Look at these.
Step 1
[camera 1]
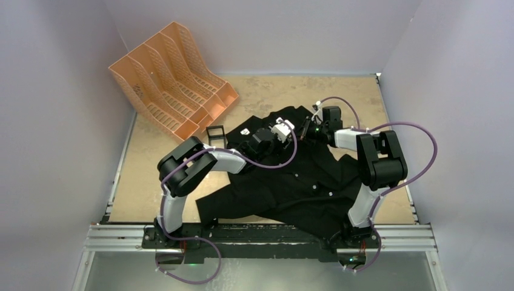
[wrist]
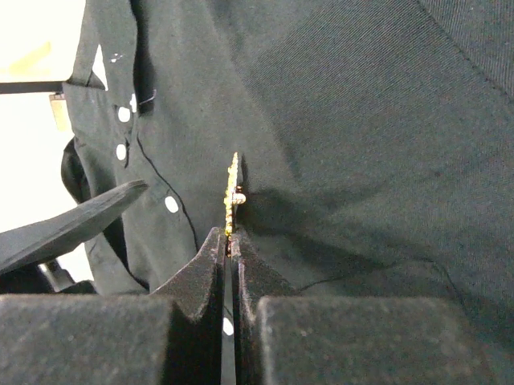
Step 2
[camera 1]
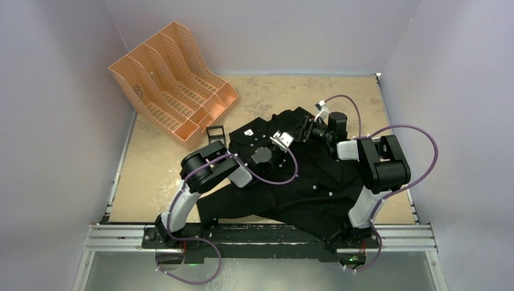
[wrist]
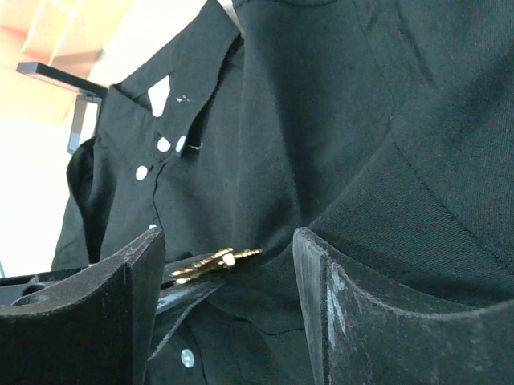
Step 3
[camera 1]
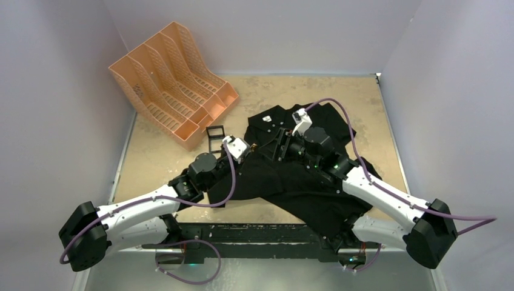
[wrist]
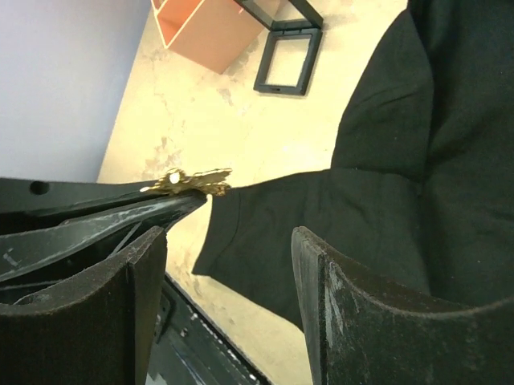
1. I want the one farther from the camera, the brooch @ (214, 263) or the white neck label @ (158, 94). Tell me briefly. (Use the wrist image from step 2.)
The white neck label sits farther back.
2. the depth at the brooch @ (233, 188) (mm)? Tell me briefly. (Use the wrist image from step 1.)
About 152mm.
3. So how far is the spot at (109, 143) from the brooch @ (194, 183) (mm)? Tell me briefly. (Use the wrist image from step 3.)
The distance is about 559mm.
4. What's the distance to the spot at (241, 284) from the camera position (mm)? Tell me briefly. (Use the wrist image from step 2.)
That's 183mm.
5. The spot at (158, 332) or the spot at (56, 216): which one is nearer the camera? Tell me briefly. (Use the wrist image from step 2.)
The spot at (158, 332), I think.
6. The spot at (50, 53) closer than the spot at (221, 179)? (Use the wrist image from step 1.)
Nope
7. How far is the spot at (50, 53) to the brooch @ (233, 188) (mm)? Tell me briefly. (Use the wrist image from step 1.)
They're about 309mm apart.
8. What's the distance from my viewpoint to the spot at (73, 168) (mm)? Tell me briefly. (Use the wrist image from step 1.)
Close to 305mm.
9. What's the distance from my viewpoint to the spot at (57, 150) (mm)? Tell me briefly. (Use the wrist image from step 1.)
Roughly 438mm from the viewpoint.
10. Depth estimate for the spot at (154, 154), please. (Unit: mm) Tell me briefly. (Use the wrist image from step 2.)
That's 263mm.
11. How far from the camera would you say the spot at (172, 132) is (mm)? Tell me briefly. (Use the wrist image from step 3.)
About 523mm from the camera.
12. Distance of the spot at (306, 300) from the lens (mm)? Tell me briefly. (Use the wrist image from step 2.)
Depth: 123mm.
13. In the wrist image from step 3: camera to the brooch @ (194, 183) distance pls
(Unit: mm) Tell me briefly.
Around 171mm.
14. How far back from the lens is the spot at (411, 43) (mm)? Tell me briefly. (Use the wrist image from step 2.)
143mm, roughly.
